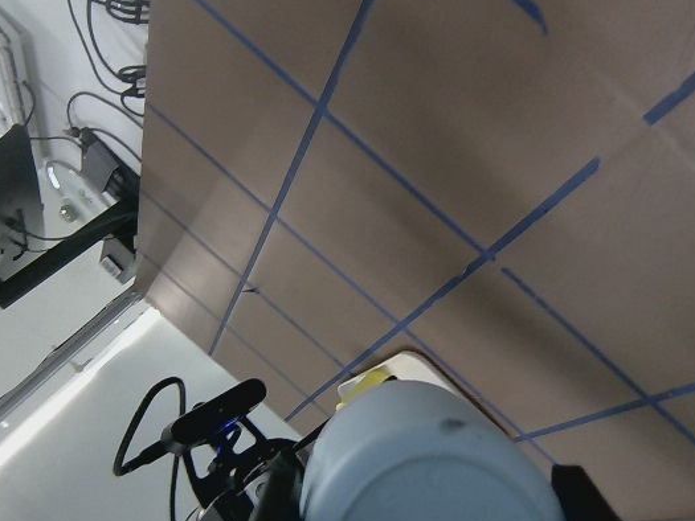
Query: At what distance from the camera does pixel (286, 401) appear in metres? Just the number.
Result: 1.368
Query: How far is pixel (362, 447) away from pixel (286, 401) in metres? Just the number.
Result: 1.274
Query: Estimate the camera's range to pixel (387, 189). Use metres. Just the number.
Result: 0.685
